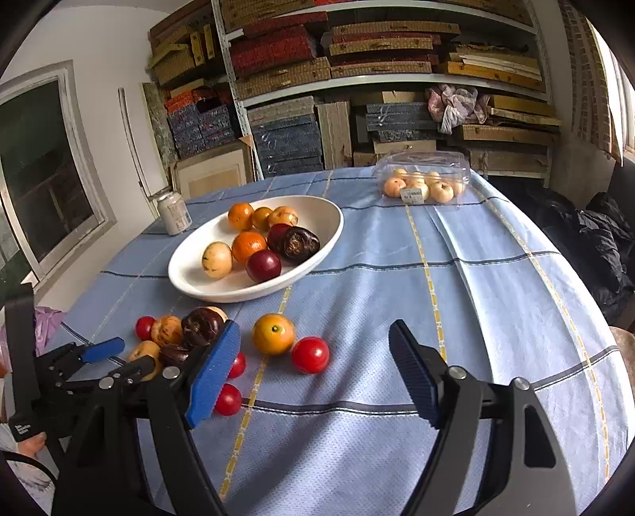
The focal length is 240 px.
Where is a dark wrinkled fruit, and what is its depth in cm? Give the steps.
Pixel: (301, 244)
Endpoints: (285, 257), (310, 232)
Size in pixels = sqrt((310 - 285)^2 + (257 - 232)^2) = 35 px
True size ≈ 4.2 cm
Distance = focal length * true size / size in pixels = 240 * 4.2 / 35 = 28.8 cm
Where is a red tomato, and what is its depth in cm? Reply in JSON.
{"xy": [309, 353], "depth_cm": 17.7}
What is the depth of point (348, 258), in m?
0.300
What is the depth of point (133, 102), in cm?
99.0
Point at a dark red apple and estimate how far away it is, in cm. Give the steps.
Pixel: (263, 266)
Endpoints: (247, 272), (279, 258)
Size in pixels = sqrt((279 - 247)^2 + (272 - 258)^2) = 35 px
True size ≈ 3.9 cm
Distance = focal length * true size / size in pixels = 240 * 3.9 / 35 = 26.7 cm
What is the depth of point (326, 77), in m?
0.992
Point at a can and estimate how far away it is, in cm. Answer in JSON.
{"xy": [173, 210], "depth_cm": 46.1}
